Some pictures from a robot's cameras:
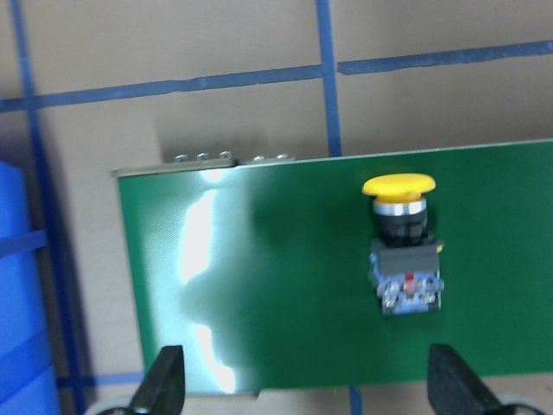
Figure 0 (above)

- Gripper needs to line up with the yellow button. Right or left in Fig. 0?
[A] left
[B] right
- B
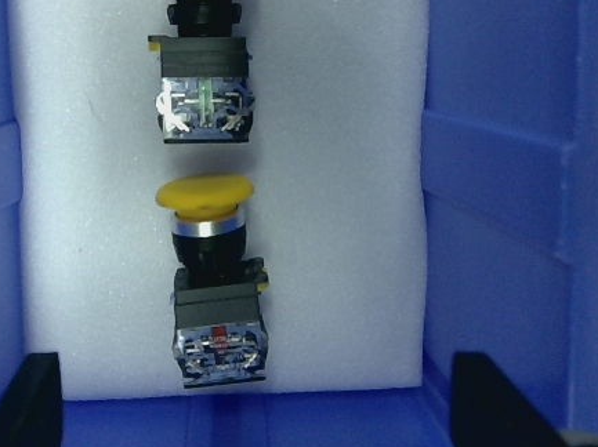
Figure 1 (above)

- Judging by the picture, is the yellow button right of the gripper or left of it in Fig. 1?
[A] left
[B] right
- A
